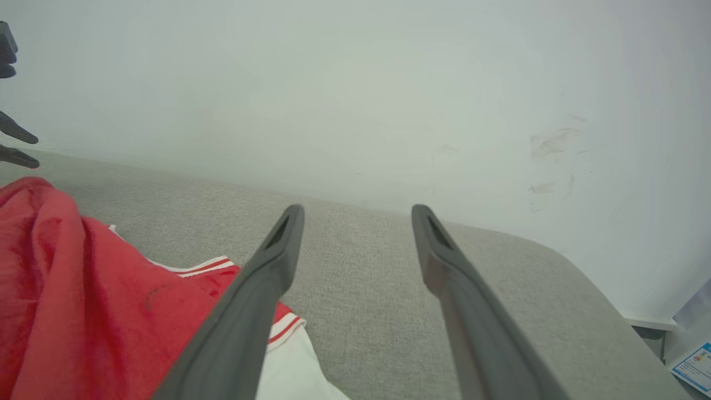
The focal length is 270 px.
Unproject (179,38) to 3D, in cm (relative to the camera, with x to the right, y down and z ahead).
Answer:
(-33.0, -30.3, 49.6)

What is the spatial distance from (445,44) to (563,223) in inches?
18.05

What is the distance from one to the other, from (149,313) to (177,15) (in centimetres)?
55.0

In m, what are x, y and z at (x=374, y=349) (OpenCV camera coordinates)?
(0.016, 0.115, 0.204)

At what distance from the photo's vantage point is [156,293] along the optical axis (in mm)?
177

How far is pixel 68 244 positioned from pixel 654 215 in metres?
0.926

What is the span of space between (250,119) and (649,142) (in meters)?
0.778

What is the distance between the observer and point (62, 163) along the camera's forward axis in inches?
15.27

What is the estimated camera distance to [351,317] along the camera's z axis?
224 millimetres

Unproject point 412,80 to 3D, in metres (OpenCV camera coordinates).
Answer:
(0.106, -0.212, 0.484)

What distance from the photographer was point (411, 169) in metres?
0.561

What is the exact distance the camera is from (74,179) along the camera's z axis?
34.6cm

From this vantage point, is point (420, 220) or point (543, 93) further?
point (543, 93)

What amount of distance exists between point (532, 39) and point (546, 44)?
0.085 feet

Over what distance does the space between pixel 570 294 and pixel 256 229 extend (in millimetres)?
375

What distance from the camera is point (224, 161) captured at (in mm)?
603

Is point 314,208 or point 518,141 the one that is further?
point 518,141

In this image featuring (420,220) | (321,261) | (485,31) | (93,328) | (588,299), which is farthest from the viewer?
(485,31)

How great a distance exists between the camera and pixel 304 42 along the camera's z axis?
47.7cm

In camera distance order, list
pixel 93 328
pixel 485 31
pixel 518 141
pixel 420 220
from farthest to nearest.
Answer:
1. pixel 518 141
2. pixel 485 31
3. pixel 93 328
4. pixel 420 220

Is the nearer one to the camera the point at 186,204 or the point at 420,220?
the point at 420,220

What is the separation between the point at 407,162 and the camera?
556mm

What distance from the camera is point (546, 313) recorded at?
0.892ft
